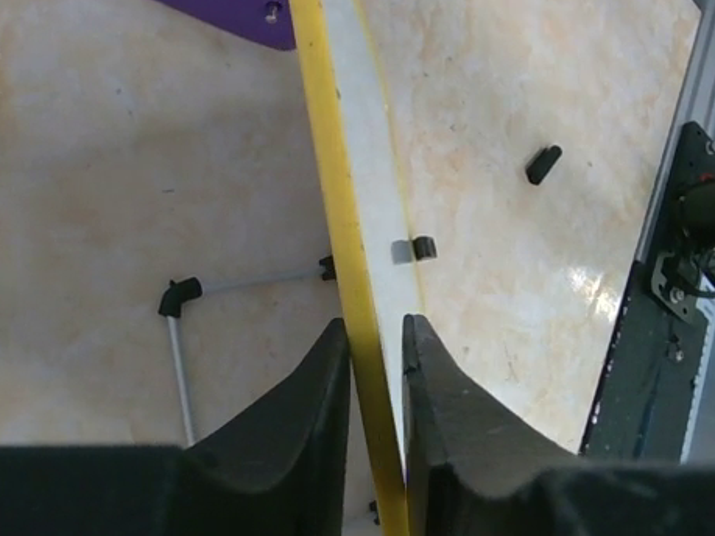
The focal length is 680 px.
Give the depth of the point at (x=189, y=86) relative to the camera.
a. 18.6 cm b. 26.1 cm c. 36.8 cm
c. 36.8 cm
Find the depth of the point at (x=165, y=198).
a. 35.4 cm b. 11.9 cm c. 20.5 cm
a. 35.4 cm
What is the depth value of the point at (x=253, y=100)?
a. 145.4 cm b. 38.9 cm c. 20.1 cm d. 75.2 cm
b. 38.9 cm
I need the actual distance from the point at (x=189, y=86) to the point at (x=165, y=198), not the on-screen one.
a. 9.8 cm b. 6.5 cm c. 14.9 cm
b. 6.5 cm
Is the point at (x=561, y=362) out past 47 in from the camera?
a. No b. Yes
a. No
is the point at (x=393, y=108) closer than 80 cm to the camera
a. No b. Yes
b. Yes
